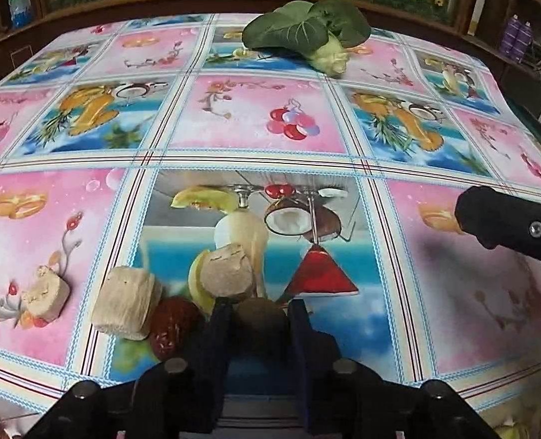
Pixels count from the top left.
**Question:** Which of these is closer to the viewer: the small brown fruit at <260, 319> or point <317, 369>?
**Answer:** point <317, 369>

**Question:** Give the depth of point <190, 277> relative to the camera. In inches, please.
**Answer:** 5.3 in

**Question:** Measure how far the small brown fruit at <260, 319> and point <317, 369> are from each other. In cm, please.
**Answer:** 3.8 cm

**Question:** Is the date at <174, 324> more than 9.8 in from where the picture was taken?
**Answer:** no

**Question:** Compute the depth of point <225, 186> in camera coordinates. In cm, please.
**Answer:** 17.5 cm

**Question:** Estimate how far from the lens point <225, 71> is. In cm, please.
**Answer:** 28.5 cm

